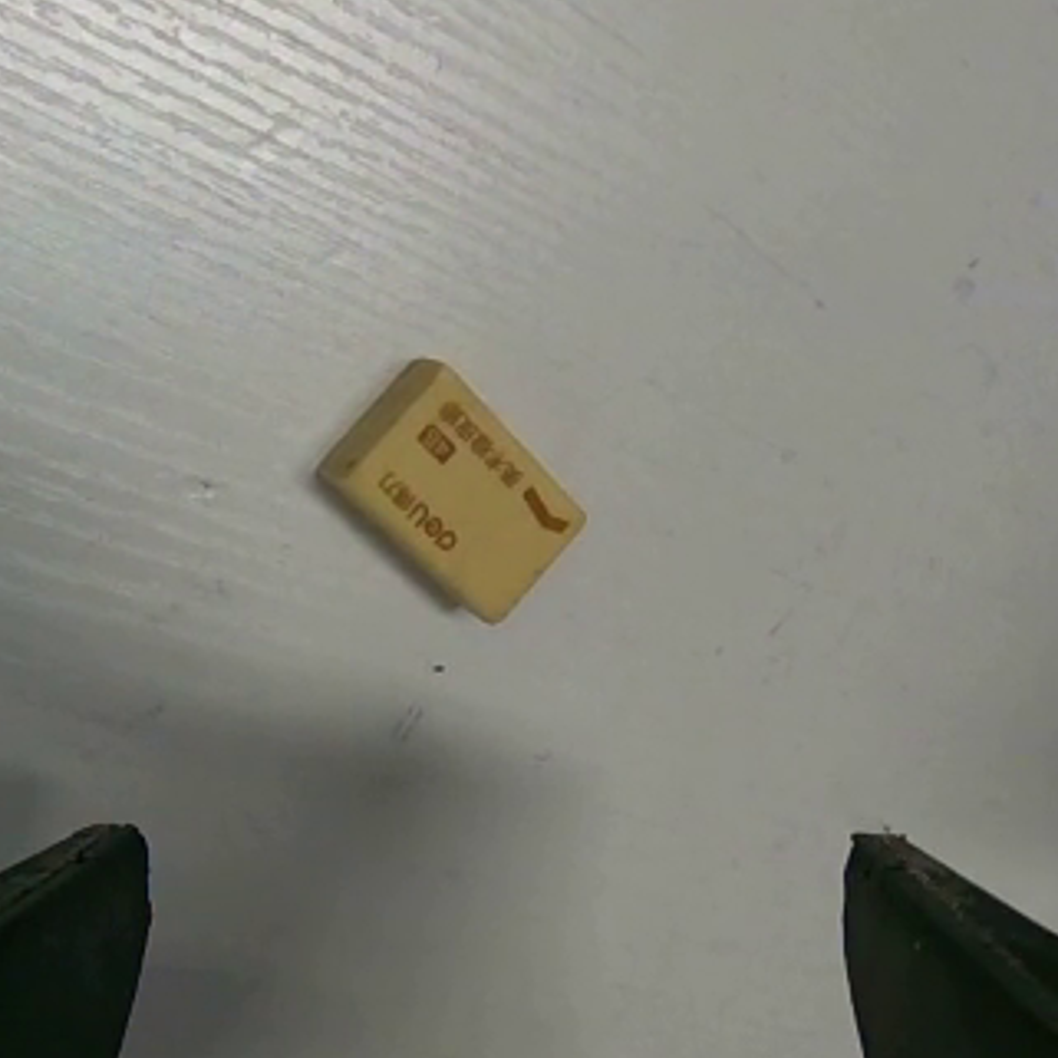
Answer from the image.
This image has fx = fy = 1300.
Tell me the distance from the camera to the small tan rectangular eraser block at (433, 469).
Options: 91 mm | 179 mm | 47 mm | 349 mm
179 mm
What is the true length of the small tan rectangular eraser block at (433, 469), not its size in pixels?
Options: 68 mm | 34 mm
34 mm
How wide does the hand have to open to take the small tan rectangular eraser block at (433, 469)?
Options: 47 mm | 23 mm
23 mm
